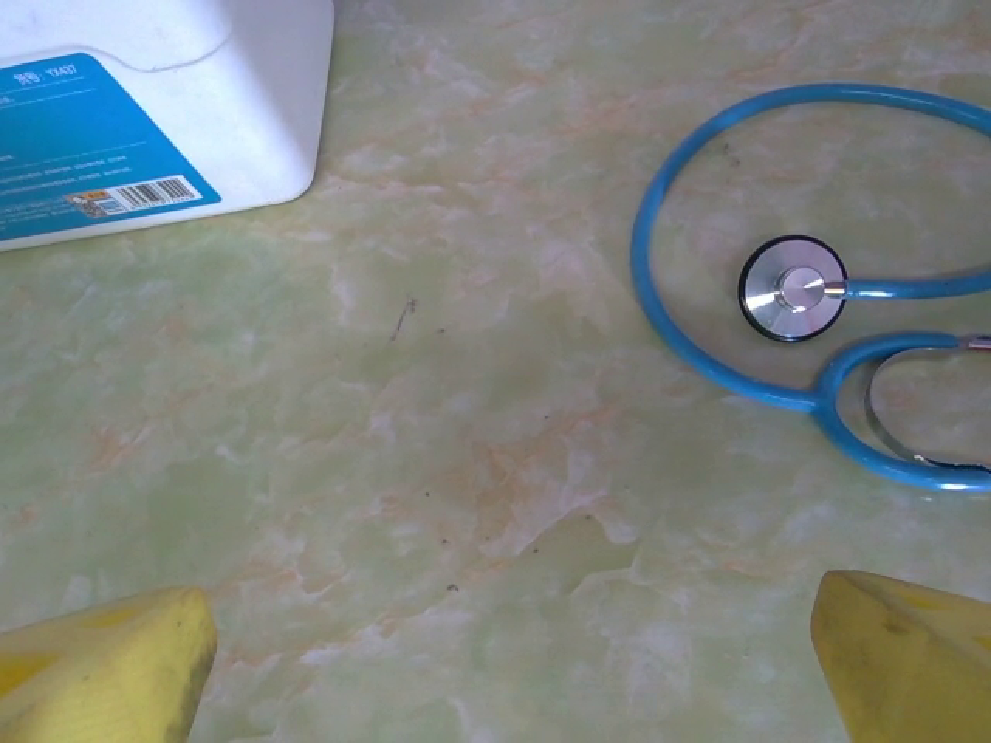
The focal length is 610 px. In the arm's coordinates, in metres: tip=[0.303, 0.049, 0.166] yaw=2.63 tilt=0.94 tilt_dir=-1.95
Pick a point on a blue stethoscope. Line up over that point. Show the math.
Blue stethoscope: at (805, 294)
Where the gripper would land: (585, 657)
Gap right in the picture ≈ 0.106 m
Gap up in the picture ≈ 0.134 m
Picture right, in the arm's axes = (cos(yaw), sin(yaw)) = (cos(2.63), sin(2.63)) = (-0.872, 0.490)
Picture up, in the arm's axes = (-sin(yaw), cos(yaw)) = (-0.490, -0.872)
Move = gap right × picture right + gap up × picture up = 0.106 × (-0.872, 0.490) + 0.134 × (-0.490, -0.872) = (-0.158, -0.065) m
Target = tip + move = (0.303, 0.049) + (-0.158, -0.065) = (0.145, -0.016) m
Length of the move = √((-0.158)² + (-0.065)²) = 0.171 m
Lined up already (within 0.02 m)? 0.171 ≥ 0.02, so no
